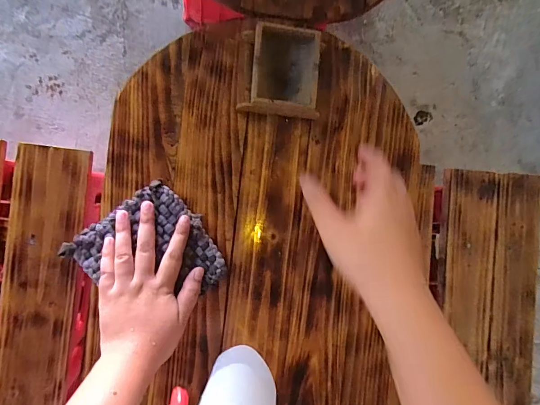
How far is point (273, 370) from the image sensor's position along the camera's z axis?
0.405 meters

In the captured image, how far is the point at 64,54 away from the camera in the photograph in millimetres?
701

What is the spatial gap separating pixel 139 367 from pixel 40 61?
66.9cm

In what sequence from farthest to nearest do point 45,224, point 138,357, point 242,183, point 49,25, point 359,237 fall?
point 49,25, point 45,224, point 242,183, point 138,357, point 359,237

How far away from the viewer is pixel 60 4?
27.85 inches

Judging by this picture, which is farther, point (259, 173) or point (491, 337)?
point (491, 337)

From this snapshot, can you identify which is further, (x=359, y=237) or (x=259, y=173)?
(x=259, y=173)

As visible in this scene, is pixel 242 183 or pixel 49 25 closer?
pixel 242 183

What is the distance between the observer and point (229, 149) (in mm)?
402

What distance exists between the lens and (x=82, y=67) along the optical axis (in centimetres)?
70.8

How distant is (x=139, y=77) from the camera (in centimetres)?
38.4

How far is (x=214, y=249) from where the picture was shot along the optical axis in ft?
1.283

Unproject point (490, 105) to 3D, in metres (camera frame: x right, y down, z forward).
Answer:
(0.563, -0.247, 0.871)

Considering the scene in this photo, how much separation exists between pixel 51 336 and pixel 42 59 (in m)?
0.555

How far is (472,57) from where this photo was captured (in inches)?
34.27

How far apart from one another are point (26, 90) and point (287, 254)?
2.109 ft

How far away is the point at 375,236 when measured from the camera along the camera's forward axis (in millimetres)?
246

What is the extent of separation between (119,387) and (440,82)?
907 millimetres

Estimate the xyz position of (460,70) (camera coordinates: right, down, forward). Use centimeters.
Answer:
(48.0, -33.3, 85.8)

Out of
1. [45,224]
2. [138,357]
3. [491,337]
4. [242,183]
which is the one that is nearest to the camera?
[138,357]

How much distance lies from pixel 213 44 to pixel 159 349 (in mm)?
340

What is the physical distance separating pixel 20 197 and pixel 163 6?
529 mm

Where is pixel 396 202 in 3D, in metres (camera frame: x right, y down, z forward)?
(0.100, 0.000, 0.270)
